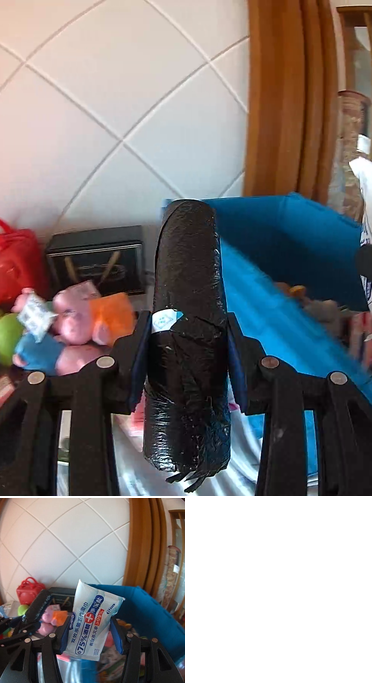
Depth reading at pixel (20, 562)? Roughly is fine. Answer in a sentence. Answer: It's about 24 inches away.
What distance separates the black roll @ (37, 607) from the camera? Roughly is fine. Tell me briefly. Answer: Looks like 6 inches.
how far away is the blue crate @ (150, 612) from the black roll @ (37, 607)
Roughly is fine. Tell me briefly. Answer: Around 21 inches, point to point.
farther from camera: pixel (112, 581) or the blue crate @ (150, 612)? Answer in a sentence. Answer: The farther one is pixel (112, 581).
